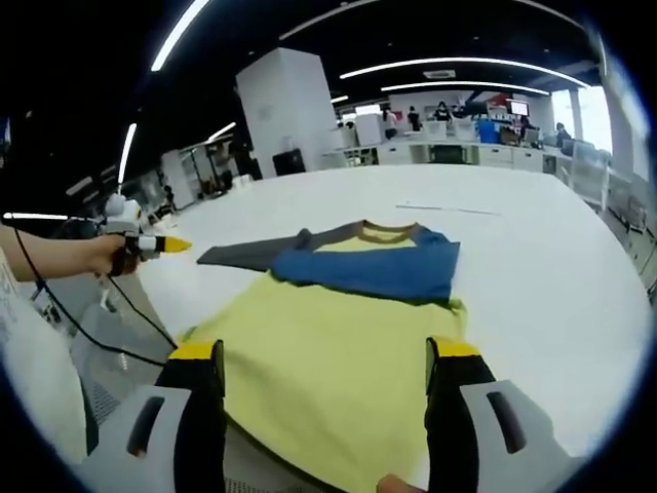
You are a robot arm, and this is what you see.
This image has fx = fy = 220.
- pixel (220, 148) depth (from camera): 209 inches
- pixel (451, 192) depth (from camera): 22 inches
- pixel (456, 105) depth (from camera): 182 inches
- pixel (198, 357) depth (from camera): 3 inches
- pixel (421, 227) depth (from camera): 16 inches
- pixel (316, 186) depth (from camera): 38 inches
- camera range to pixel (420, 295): 10 inches
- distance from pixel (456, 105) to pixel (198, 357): 295 inches
